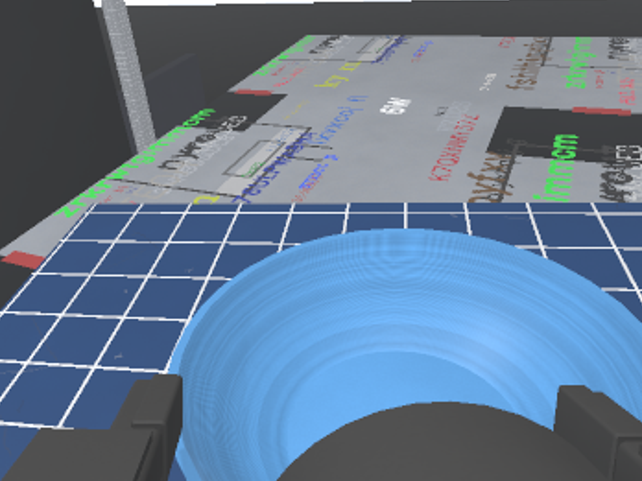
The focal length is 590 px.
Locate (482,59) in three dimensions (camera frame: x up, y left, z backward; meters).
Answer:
(0.148, -0.129, -0.497)

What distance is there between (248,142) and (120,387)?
8.58 inches

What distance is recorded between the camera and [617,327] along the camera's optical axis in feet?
0.578

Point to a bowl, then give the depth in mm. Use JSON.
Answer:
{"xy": [399, 345], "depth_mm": 213}

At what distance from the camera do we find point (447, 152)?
0.357 m

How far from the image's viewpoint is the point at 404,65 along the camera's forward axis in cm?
50.1

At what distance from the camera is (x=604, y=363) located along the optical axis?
177 mm

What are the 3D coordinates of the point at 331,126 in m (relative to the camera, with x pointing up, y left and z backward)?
(0.078, -0.005, -0.403)

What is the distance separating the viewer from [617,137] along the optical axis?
358mm

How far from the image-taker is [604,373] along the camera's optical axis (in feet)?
0.576

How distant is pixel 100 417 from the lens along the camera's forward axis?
0.648 feet

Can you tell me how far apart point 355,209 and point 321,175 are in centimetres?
4.6

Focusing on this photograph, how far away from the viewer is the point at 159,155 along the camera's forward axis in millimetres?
383
